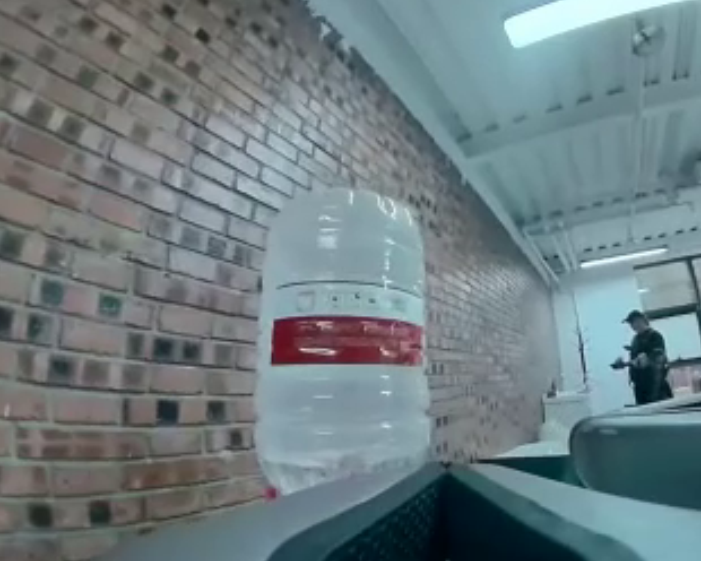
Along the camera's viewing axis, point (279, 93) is 103.6 cm out.
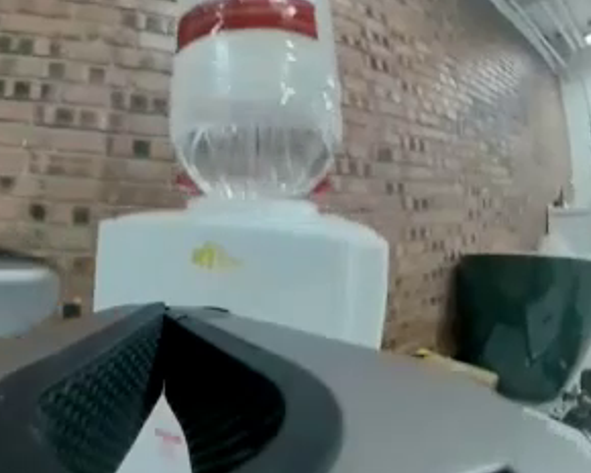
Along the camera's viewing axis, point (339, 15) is 105.0 cm out.
